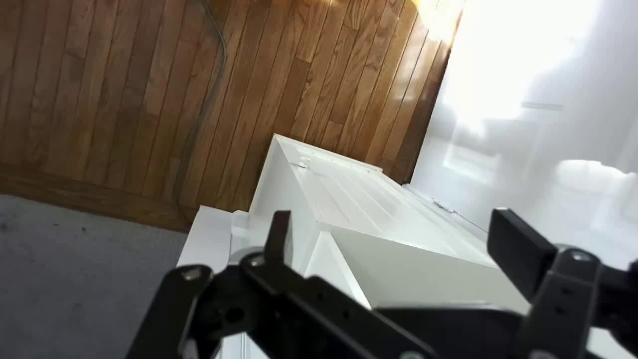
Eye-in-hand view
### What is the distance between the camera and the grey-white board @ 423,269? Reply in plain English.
The distance from the camera to the grey-white board @ 423,269 is 48.2 centimetres.

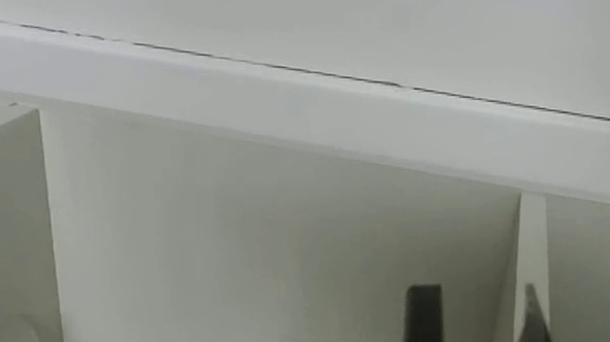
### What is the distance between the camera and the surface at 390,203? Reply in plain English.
The distance from the camera to the surface at 390,203 is 36.3 centimetres.

